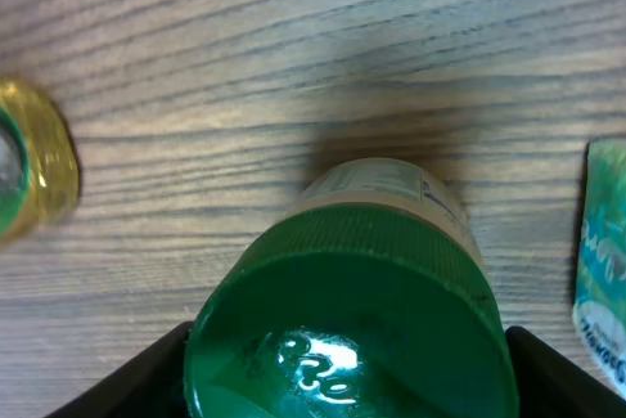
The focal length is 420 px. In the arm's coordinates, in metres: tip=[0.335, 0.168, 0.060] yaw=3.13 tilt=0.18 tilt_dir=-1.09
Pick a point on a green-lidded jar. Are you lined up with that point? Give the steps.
Green-lidded jar: pixel (348, 336)
Where the gripper would land: (363, 346)
Gap right in the picture ≈ 0.000 m
Gap up in the picture ≈ 0.018 m
Picture right, in the arm's axes = (cos(yaw), sin(yaw)) = (cos(3.13), sin(3.13)) = (-1.000, 0.012)
Picture up, in the arm's axes = (-sin(yaw), cos(yaw)) = (-0.012, -1.000)
Move = gap right · picture right + gap up · picture up = 0.000 · (-1.000, 0.012) + 0.018 · (-0.012, -1.000) = (0.000, -0.018) m
Goal = tip + move = (0.335, 0.168) + (0.000, -0.018) = (0.335, 0.150) m
Length of the move = √(0.000² + (-0.018)²) = 0.018 m
Lined up (within 0.02 m)? 0.018 < 0.02, so yes
